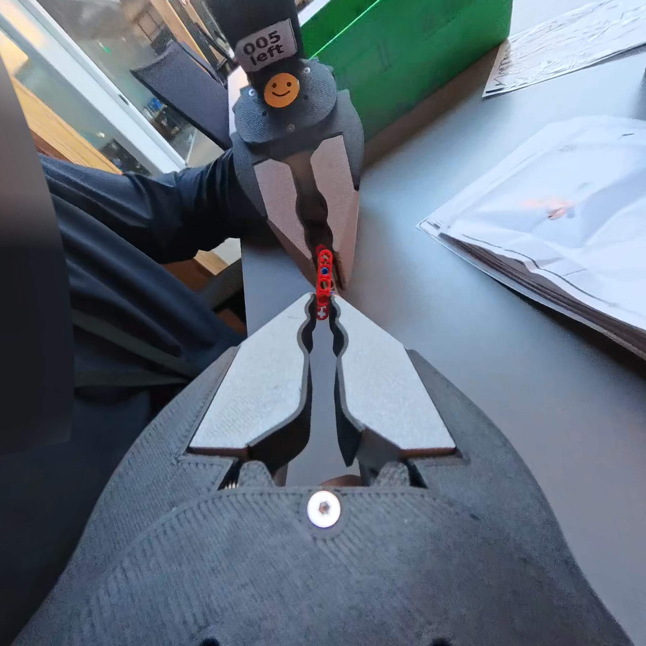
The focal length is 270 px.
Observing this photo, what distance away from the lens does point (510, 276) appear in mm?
162

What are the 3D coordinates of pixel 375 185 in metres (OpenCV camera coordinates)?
(0.056, -0.145, 0.286)

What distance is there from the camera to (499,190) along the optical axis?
19.8 cm

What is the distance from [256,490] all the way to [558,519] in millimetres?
128

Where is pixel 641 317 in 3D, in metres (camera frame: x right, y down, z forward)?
(0.124, -0.002, 0.105)

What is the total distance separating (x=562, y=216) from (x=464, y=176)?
0.095 meters

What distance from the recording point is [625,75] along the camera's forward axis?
7.81 inches

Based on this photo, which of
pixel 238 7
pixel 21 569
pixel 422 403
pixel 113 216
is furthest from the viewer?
pixel 113 216

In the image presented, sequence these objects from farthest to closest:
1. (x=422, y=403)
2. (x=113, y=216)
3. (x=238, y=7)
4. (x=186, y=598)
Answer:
(x=113, y=216) → (x=238, y=7) → (x=422, y=403) → (x=186, y=598)

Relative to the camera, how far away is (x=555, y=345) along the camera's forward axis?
137 millimetres

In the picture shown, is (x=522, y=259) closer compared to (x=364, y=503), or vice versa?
(x=364, y=503)

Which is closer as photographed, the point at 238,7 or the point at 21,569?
the point at 238,7

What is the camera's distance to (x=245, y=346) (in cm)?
9.7

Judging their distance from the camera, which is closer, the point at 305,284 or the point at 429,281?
the point at 429,281

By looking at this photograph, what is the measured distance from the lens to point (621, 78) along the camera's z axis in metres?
0.199

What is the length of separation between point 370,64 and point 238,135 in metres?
0.191

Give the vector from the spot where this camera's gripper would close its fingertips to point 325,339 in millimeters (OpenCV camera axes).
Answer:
(3, 27, 61)

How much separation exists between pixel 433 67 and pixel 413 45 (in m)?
0.035

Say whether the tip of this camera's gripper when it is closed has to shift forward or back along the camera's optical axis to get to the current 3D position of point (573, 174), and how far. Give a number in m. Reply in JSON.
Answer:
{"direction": "forward", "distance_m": 0.019}

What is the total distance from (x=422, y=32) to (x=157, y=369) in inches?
16.89

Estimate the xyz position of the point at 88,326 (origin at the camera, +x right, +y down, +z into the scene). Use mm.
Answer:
(-206, 3, 238)

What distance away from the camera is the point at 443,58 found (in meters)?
0.295

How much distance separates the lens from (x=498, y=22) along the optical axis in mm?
284

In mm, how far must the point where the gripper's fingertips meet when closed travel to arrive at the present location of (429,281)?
88

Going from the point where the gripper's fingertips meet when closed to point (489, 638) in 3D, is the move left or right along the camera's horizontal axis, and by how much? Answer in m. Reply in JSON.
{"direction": "right", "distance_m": 0.023}

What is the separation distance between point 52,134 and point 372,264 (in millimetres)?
917

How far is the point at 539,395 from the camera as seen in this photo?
0.427 feet
